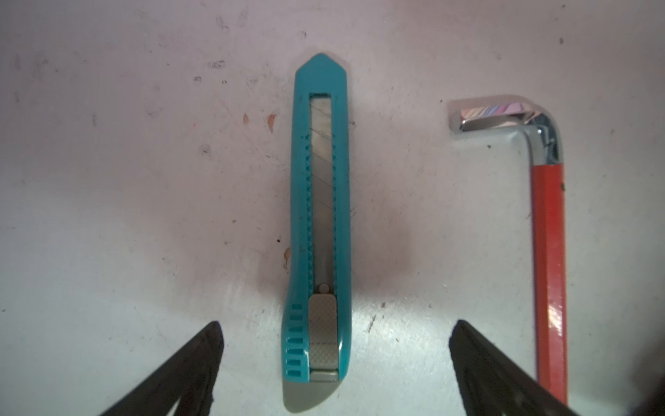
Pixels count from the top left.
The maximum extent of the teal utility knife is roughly 14.3 cm.
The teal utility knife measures 2.8 cm across.
